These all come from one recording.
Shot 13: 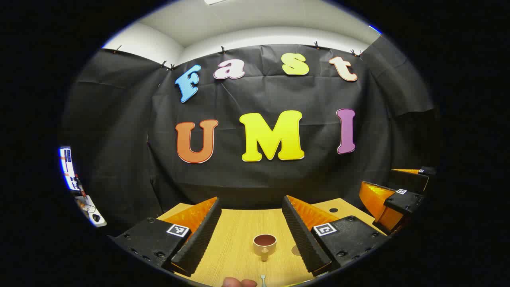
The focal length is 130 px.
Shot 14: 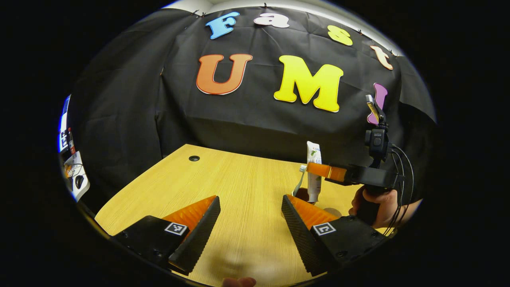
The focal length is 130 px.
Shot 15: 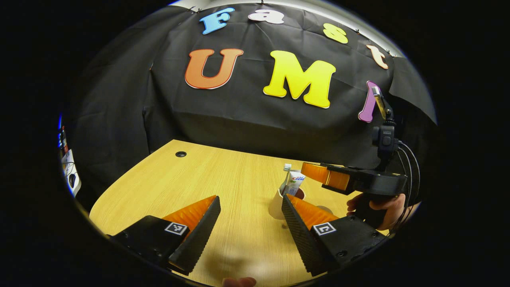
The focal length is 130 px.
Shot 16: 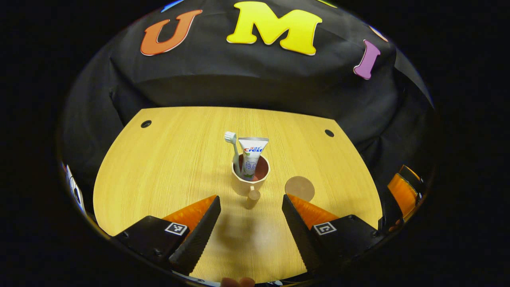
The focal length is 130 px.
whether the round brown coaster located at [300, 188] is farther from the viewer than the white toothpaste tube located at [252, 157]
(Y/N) Y.
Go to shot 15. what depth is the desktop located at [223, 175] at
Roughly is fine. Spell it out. Forty-four centimetres.
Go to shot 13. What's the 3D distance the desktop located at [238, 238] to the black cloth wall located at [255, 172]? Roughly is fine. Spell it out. Thirty-seven centimetres.
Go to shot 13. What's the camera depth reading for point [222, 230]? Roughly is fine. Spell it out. Forty-one centimetres.
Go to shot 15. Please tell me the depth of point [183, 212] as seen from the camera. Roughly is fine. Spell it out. Nine centimetres.
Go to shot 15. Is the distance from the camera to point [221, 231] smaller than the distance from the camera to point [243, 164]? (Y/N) Y.
